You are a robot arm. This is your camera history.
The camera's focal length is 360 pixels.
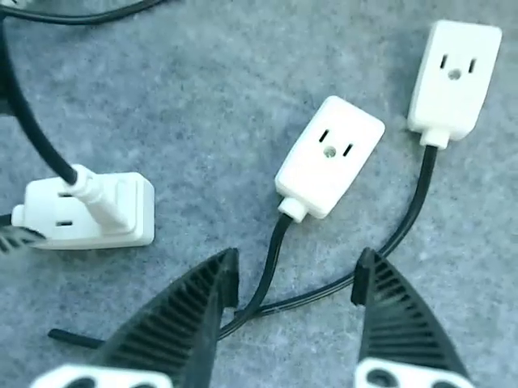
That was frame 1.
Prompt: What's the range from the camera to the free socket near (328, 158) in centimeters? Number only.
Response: 16.0

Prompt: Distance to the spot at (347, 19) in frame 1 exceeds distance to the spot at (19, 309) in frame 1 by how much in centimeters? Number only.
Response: 4.0

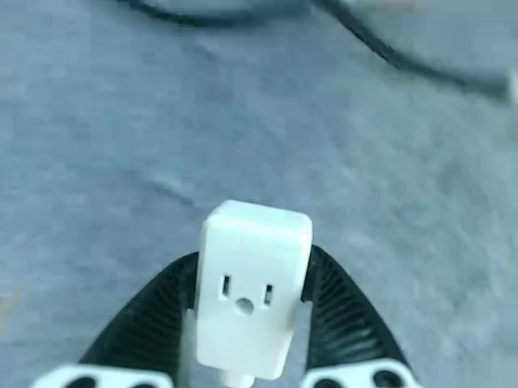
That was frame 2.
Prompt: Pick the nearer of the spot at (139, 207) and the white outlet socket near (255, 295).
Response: white outlet socket near (255, 295)

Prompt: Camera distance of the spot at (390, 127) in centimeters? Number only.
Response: 15.7

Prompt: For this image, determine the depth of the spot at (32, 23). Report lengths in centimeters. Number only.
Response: 14.6

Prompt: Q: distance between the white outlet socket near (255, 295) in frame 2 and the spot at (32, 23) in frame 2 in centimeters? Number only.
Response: 13.9

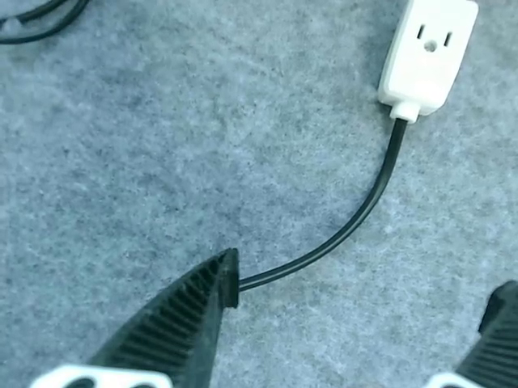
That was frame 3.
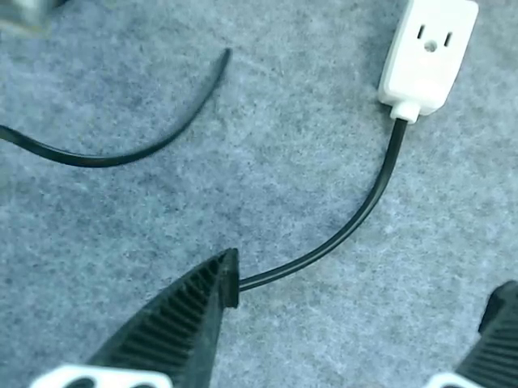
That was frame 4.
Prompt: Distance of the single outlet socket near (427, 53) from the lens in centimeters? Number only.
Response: 15.4

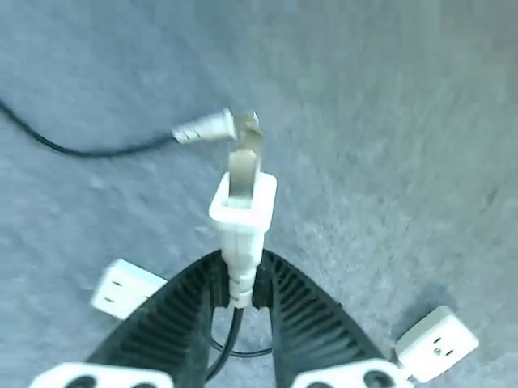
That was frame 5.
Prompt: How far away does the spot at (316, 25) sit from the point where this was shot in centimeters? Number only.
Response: 23.4

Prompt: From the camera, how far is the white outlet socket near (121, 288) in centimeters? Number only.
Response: 23.2

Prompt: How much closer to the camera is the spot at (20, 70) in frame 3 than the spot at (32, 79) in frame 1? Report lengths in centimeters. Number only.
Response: 2.6

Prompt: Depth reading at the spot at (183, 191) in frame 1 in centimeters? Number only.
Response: 17.3

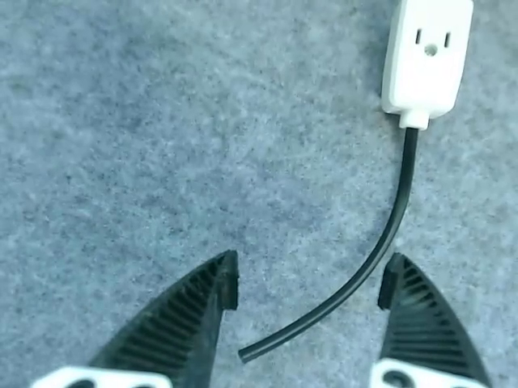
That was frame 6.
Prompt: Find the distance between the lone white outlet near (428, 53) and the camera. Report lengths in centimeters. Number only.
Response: 15.1

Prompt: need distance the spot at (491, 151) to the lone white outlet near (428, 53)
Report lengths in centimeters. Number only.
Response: 5.5

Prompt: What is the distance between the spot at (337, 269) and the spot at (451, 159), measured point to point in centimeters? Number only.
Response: 7.2

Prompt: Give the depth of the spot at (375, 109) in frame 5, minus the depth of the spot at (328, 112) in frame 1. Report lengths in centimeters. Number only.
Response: 8.0

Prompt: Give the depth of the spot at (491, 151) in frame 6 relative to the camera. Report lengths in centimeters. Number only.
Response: 16.7

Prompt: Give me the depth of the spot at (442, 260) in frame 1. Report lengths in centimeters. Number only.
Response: 16.6

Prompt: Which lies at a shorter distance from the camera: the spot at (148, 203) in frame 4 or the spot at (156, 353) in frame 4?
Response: spot at (156, 353) in frame 4

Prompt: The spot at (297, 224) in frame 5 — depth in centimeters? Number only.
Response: 24.9

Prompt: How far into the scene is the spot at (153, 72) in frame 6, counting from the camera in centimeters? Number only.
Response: 16.5

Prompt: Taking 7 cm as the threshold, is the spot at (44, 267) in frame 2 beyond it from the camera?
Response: yes

